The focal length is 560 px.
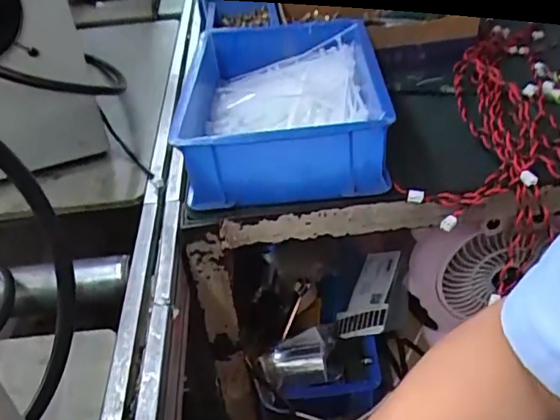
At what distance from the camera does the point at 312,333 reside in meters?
0.803

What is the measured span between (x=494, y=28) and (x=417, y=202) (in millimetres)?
489

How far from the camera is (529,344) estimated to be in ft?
1.020

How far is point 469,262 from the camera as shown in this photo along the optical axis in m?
0.786

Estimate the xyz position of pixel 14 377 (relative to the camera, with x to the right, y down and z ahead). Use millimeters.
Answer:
(-204, 128, 429)

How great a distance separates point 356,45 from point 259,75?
0.139 m

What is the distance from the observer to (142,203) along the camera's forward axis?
60.9 centimetres

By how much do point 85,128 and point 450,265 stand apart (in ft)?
1.689

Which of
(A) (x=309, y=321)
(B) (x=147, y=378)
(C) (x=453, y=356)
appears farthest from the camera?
(A) (x=309, y=321)

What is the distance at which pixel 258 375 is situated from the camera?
2.430 feet

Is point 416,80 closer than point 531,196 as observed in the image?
No

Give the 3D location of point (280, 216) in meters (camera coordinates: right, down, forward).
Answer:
(0.001, 0.006, 0.554)

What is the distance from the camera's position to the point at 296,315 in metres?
0.880

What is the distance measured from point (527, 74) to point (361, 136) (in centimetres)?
37.4

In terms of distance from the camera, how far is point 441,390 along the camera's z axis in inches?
12.95

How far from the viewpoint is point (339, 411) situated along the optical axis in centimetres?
77.6

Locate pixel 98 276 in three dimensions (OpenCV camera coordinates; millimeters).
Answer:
(-176, 64, 543)

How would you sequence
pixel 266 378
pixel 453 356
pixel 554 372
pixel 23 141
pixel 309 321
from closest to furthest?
pixel 554 372 → pixel 453 356 → pixel 23 141 → pixel 266 378 → pixel 309 321

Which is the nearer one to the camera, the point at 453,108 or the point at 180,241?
the point at 180,241

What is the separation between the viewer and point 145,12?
118.5cm

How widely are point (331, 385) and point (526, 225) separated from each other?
34.1 cm

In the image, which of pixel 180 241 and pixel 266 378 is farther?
pixel 266 378

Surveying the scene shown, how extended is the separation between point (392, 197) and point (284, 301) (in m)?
0.357
